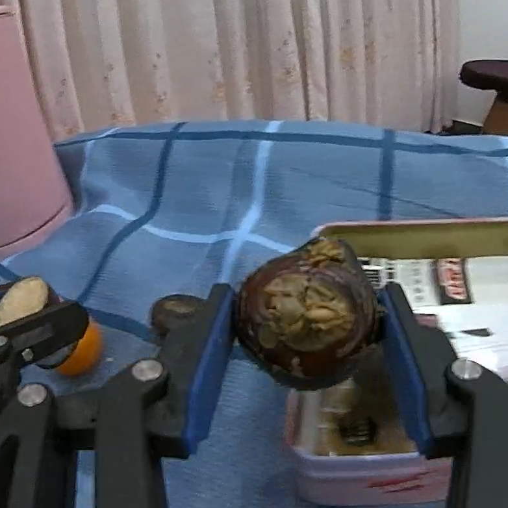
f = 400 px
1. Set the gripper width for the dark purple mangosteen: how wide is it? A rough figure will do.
Approx. 4 cm
